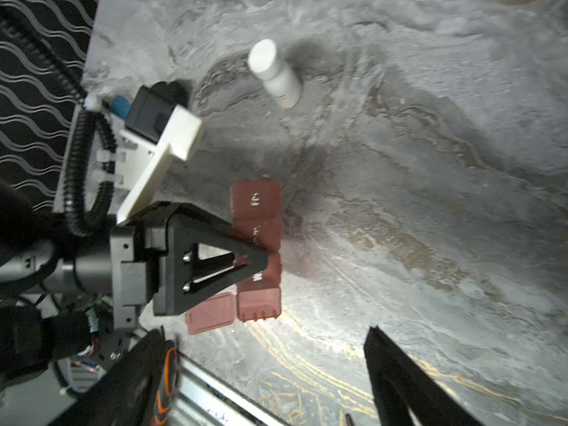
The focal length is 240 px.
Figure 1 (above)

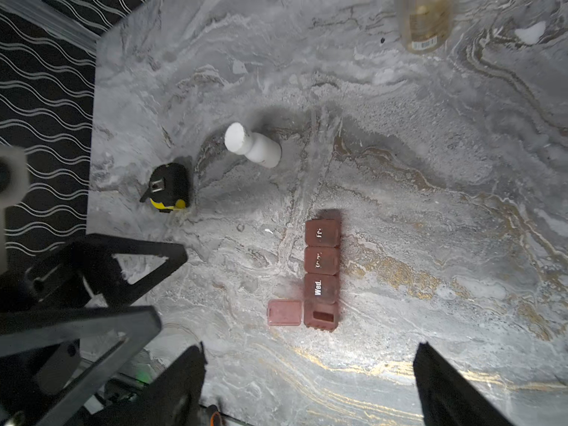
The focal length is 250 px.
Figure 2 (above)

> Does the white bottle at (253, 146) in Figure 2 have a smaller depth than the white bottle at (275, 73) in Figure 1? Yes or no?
no
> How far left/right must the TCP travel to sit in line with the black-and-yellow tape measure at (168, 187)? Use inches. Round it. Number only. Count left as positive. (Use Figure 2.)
+9
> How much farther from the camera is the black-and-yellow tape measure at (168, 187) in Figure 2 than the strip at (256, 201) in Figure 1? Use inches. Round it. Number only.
8
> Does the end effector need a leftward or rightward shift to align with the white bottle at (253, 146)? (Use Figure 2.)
left
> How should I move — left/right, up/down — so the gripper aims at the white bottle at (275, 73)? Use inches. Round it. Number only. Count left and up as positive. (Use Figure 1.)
(-1, +4)
